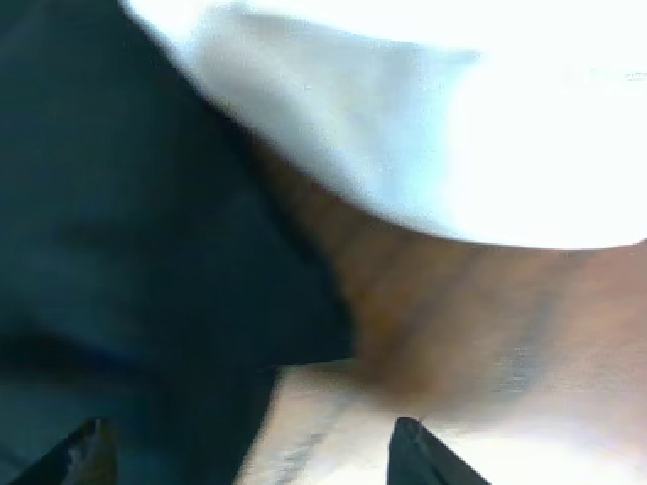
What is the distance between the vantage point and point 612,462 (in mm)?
120

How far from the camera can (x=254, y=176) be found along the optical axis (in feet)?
0.424

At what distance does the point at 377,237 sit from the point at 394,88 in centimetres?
3.3

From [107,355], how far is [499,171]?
0.330ft

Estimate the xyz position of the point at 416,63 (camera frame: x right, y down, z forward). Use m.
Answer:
(0.017, -0.033, 0.107)

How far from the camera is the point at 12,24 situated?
0.137 meters

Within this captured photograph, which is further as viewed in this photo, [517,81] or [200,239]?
[200,239]

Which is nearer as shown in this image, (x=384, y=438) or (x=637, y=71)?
(x=637, y=71)

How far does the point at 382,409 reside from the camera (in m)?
0.127

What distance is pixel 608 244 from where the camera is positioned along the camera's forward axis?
0.382 feet

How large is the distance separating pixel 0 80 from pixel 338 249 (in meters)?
0.100

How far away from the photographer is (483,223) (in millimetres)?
115

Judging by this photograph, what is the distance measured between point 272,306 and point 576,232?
2.57 inches

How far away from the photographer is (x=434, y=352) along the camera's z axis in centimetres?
12.5

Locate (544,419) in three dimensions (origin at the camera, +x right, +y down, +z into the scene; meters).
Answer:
(0.047, 0.038, 0.122)

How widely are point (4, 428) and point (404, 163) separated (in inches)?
4.94

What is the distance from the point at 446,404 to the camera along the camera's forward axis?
12.5 cm

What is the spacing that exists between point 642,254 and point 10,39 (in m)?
0.157

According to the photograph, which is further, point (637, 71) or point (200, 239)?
point (200, 239)

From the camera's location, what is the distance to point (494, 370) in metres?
0.123

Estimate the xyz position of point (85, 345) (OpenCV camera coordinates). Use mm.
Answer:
(-62, 27, 134)
